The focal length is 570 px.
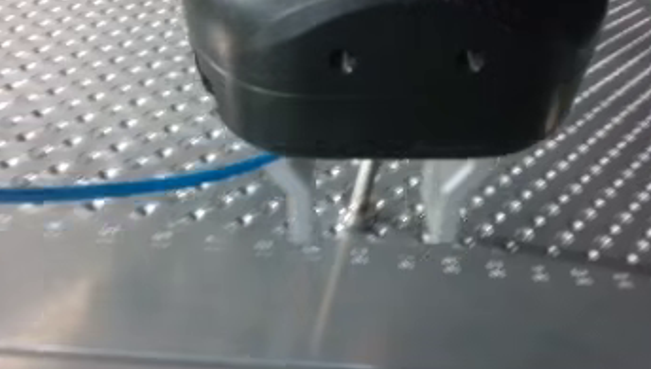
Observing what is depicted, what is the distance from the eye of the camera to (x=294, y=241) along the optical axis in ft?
0.778

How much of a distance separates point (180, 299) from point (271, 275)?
0.035 m

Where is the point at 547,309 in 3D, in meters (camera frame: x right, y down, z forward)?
(0.090, 0.051, 0.232)

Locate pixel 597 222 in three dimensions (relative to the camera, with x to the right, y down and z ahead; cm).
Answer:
(13.4, 1.9, 28.4)

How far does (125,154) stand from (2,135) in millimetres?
54

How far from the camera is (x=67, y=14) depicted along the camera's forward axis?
0.358 m

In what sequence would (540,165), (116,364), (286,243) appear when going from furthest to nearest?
(540,165)
(286,243)
(116,364)

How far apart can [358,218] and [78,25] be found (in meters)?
0.219

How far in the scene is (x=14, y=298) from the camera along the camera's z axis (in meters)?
0.193

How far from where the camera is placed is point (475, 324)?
0.718 ft

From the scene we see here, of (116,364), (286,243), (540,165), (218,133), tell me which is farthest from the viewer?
(540,165)

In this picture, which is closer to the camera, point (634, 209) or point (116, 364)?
point (116, 364)

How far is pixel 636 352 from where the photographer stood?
0.727ft

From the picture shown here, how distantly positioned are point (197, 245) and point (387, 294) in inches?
3.03

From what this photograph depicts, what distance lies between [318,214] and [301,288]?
0.044m

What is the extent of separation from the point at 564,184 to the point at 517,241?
0.064 metres

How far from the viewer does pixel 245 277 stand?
0.218 meters

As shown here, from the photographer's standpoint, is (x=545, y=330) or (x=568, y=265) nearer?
(x=545, y=330)

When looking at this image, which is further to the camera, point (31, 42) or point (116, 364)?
point (31, 42)

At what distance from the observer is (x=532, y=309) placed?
0.231 meters

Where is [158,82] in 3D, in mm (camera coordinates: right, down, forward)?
(-91, -55, 316)

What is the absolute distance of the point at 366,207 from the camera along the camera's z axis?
251 millimetres

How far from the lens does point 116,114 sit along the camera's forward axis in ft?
0.941
